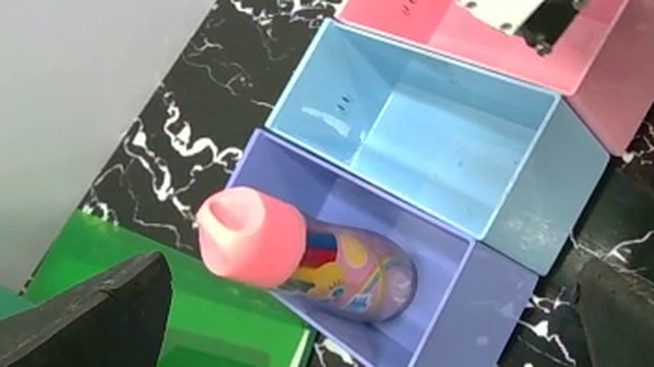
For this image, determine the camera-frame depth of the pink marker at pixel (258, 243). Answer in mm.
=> 316 millimeters
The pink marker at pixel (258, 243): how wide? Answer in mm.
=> 36 millimeters
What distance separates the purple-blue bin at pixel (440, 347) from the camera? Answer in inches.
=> 12.7 inches
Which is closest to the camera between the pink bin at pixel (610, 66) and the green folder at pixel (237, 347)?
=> the pink bin
